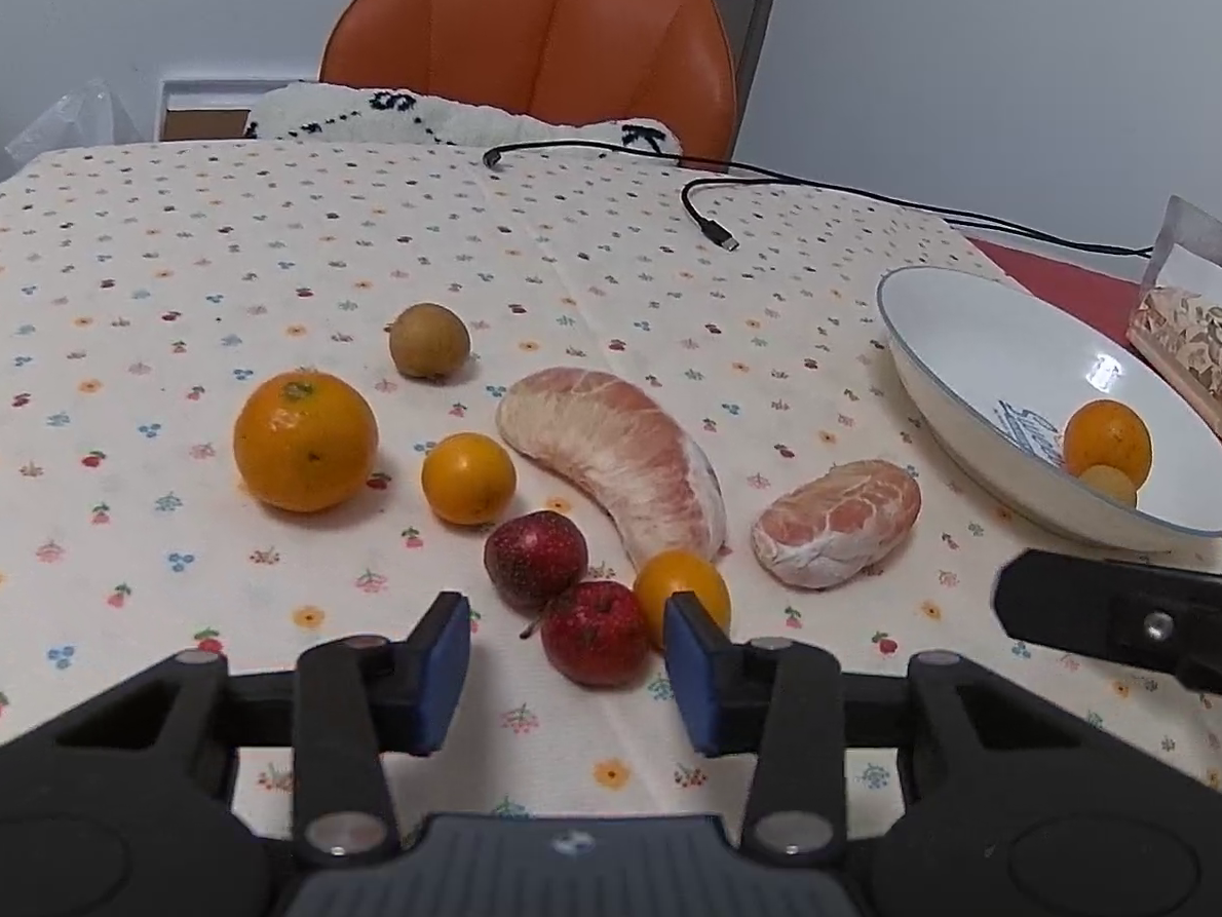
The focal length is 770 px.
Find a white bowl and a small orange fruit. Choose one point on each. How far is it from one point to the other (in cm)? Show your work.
White bowl: pixel (998, 370), depth: about 35.4 cm
Small orange fruit: pixel (302, 440), depth: about 18.4 cm
Offset across the image: about 29.1 cm
Depth offset = 35.4 - 18.4 = 17.0 cm
Total distance = sqrt(offset across the image^2 + depth offset^2) = sqrt(29.1^2 + 17.0^2) = 33.7 cm
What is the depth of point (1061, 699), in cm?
19.0
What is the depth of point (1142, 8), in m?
0.727
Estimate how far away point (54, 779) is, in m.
0.055
